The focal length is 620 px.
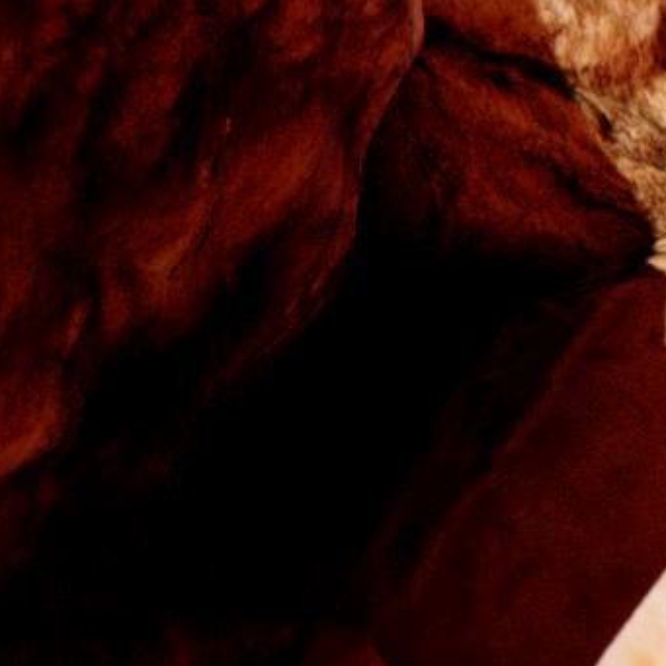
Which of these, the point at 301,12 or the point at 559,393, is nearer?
the point at 301,12

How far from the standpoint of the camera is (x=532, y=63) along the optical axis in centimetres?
787

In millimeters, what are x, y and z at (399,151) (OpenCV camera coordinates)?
(752, -2194, 7414)

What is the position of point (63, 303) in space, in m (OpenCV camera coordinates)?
(-1.34, -0.15, 2.93)

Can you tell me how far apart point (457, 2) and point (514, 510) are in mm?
5929

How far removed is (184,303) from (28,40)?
5.68 ft

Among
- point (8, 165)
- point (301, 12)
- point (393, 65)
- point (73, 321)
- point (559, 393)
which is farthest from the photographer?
point (559, 393)

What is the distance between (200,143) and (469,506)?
3.44 meters

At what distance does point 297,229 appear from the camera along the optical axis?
176 inches

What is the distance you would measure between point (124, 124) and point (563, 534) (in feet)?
13.5

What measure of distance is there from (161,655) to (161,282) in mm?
1869

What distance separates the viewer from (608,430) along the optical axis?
541 cm

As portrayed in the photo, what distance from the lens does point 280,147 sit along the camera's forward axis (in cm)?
397

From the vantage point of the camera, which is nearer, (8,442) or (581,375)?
(8,442)

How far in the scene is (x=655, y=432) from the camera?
539 cm

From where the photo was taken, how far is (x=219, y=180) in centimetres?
348

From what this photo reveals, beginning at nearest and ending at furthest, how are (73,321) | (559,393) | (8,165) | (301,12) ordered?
(8,165) → (73,321) → (301,12) → (559,393)

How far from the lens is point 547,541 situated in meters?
4.90

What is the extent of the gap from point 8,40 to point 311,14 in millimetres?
2140

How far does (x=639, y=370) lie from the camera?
581 centimetres

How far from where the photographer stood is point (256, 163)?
3.83 m

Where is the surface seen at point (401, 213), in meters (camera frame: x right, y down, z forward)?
(0.79, -1.50, 7.73)

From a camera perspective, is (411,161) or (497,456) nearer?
(497,456)
